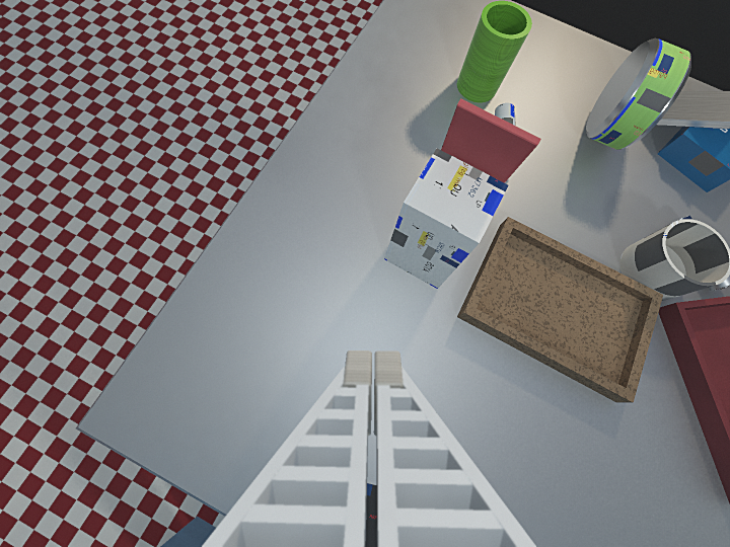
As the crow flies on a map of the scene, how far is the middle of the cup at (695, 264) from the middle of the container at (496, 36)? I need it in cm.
23.5
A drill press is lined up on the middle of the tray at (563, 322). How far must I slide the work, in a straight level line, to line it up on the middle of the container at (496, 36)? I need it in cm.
23.1
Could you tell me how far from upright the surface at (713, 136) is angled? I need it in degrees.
90
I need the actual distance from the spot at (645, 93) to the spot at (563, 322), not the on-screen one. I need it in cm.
19.1
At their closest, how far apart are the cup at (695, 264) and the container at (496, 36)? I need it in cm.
18.7
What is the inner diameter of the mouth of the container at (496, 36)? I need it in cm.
3.4
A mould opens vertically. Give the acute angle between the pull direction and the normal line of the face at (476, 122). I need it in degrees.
79
